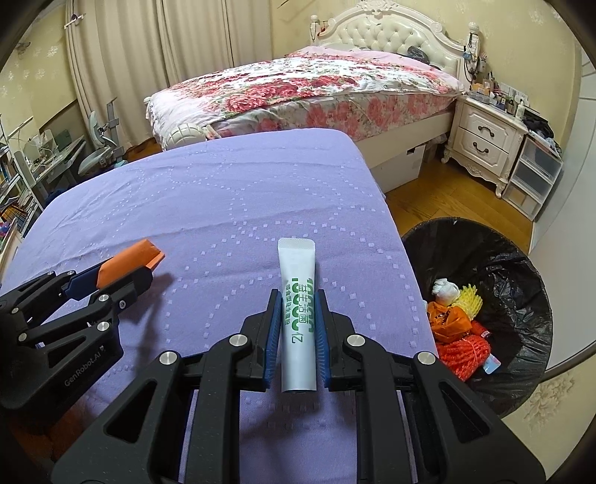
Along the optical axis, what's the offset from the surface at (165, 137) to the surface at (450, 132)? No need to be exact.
By about 768 millimeters.

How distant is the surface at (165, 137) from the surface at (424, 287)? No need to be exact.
About 612 millimeters.

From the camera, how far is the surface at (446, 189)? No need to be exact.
I'd estimate 1192 millimeters.

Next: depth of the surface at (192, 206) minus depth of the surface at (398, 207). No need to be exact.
Estimated -899 millimeters.

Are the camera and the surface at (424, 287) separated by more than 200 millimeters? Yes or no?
yes

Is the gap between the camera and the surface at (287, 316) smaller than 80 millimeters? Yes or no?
no

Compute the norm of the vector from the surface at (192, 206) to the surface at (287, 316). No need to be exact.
161 millimeters or so.

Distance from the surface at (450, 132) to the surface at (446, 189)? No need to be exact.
Roughly 458 millimeters.

